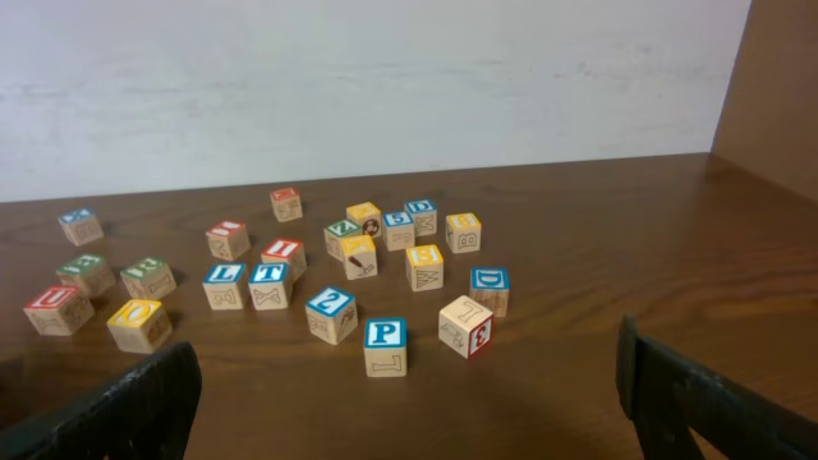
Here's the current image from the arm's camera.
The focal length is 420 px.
**Question:** Can you tell me the distance from the gripper's fingers to the pale wooden cube near (141, 326), in cm?
**Answer:** 29.9 cm, roughly.

**Question:** By how much should the gripper move forward to bring its tips level with the yellow-faced cube near (424, 257), in cm?
**Answer:** About 26.4 cm.

**Question:** sideways offset the yellow-faced cube near (424, 257) vs gripper
[cm]
**Answer:** About 1.6 cm right, I think.

